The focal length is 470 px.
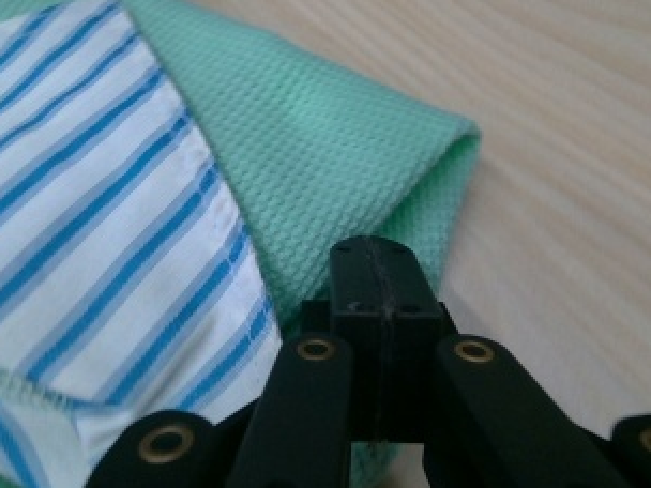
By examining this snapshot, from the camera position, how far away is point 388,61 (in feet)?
0.483

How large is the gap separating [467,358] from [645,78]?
0.415ft

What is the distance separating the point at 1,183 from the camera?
0.363 feet

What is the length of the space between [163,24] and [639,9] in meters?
0.154

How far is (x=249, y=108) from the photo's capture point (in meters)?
0.119

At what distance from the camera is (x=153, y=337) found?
9.3 cm

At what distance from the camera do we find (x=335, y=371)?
64 mm

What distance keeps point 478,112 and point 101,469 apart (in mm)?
130

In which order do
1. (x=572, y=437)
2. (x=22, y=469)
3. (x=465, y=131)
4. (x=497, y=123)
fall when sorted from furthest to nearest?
(x=497, y=123), (x=465, y=131), (x=22, y=469), (x=572, y=437)

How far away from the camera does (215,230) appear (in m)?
0.099

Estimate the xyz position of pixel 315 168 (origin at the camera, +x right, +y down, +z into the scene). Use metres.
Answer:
(-0.002, -0.017, 0.105)

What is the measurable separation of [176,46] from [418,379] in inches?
4.53

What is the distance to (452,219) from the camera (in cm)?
11.2

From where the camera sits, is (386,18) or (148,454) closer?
(148,454)

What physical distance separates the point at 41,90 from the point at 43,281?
0.188 feet

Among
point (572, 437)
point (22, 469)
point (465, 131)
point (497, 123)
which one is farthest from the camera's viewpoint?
point (497, 123)

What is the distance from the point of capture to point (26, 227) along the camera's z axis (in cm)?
10.4

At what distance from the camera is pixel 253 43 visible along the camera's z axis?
0.144 metres

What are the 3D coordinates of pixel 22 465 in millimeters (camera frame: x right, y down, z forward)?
(-56, 41, 85)

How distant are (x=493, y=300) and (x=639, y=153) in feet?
0.209

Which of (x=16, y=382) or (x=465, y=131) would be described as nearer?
(x=16, y=382)

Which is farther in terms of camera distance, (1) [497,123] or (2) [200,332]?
(1) [497,123]

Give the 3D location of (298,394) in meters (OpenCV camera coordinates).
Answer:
(-0.003, 0.019, 0.060)
